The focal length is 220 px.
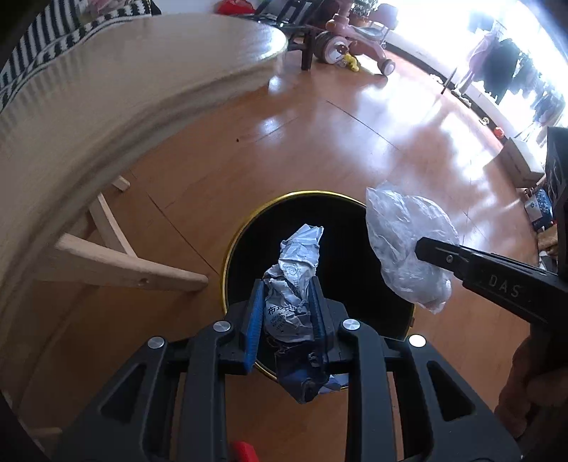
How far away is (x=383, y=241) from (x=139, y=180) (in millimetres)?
667

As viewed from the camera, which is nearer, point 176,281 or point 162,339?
point 162,339

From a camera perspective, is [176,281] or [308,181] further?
[308,181]

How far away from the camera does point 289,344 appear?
10.7 centimetres

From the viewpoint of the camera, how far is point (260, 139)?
68.4 centimetres

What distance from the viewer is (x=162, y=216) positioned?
51.8 centimetres

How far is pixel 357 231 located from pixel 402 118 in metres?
0.999

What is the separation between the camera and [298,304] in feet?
0.364

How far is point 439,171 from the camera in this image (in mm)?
827

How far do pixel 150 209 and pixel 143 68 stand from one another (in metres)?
0.525

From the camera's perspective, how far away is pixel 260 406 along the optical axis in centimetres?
37.7

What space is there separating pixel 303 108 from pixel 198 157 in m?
0.483

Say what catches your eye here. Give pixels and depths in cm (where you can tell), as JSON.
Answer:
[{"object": "pale round counter", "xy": [107, 89]}, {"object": "crumpled printed silver-blue wrapper", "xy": [296, 270], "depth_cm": 12.5}]

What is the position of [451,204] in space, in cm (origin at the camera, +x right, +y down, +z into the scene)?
(73.8, -11.7, 75.3)

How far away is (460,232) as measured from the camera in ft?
2.296

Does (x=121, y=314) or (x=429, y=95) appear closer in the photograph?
(x=121, y=314)

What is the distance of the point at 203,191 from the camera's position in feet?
1.868

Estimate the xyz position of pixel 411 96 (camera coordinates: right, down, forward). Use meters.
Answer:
(0.926, -0.981, 1.164)
